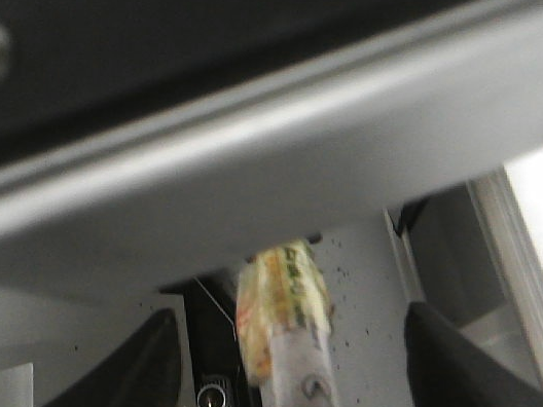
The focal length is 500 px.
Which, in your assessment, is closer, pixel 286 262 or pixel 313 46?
pixel 313 46

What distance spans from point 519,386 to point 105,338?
67.1 centimetres

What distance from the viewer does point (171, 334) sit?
10.2 cm

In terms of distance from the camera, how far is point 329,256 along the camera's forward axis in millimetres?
1142

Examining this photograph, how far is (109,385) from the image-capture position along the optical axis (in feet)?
0.27

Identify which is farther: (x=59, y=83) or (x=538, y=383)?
(x=538, y=383)

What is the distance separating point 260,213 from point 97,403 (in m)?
0.04

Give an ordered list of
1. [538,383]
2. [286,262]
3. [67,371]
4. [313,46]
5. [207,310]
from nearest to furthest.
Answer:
[313,46], [286,262], [538,383], [67,371], [207,310]

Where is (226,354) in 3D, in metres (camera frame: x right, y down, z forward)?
(-0.085, 0.287, 0.967)

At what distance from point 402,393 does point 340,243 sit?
341mm

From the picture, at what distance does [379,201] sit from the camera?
0.201 ft

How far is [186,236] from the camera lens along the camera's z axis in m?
0.06

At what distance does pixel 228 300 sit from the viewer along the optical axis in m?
1.07

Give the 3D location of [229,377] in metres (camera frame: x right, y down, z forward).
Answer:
(-0.076, 0.319, 0.930)

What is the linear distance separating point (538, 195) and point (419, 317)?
7.40 inches

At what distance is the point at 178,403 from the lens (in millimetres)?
107

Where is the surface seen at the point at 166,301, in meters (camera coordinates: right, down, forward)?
(-0.181, 0.169, 0.878)

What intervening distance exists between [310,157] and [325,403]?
8.0 cm

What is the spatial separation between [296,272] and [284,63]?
102 millimetres

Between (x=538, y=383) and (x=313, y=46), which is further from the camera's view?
(x=538, y=383)

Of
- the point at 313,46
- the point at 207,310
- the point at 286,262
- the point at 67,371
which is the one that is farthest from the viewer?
the point at 207,310

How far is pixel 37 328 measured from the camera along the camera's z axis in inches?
22.18

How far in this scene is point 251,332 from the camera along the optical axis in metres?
0.14
